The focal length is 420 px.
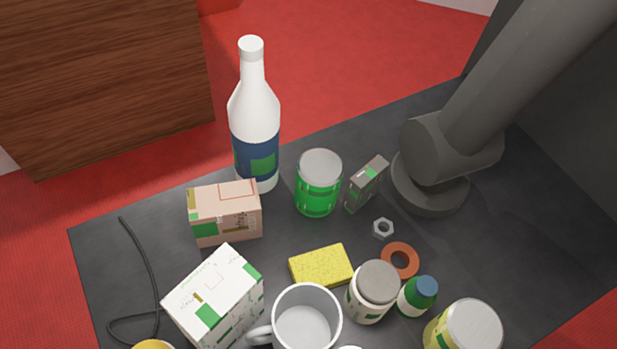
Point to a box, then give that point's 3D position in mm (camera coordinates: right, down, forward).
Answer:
(364, 184), at (89, 16, 664)

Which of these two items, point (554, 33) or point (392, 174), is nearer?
point (554, 33)

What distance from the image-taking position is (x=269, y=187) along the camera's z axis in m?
0.738

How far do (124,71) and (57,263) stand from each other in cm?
74.5

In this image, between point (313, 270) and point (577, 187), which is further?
point (577, 187)

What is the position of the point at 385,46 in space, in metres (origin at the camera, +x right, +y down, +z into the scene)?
(0.430, -0.708, 2.332)

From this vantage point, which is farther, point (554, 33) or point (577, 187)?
point (577, 187)

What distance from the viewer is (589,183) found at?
785 millimetres

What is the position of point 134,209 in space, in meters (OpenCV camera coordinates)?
(-0.294, 0.058, 0.709)

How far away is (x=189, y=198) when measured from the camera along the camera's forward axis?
2.020 ft

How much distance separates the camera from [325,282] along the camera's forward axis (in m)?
0.630

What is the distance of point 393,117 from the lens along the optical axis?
86.5cm

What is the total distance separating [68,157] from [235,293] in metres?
1.508

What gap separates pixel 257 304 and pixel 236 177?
0.821 feet

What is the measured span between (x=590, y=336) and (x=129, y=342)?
164.6 cm

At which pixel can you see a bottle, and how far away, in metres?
[416, 297], 0.586 metres

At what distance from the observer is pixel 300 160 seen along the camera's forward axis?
65.6 centimetres

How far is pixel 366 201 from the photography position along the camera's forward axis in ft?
2.443

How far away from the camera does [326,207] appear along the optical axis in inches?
27.49
